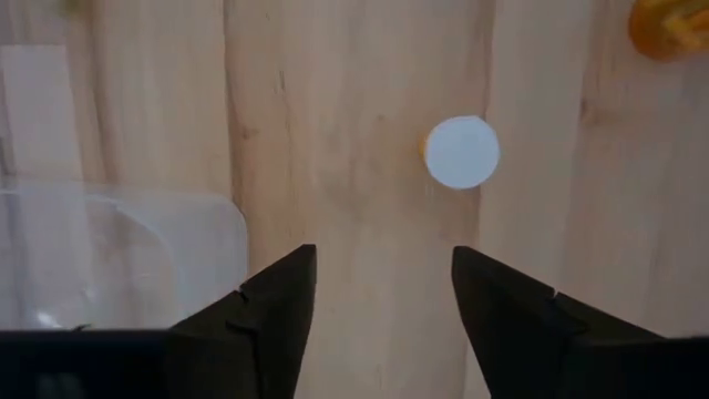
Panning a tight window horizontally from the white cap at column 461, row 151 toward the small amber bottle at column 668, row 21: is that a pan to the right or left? right
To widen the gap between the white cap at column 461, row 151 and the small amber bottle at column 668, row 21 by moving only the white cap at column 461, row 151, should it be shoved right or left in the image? left
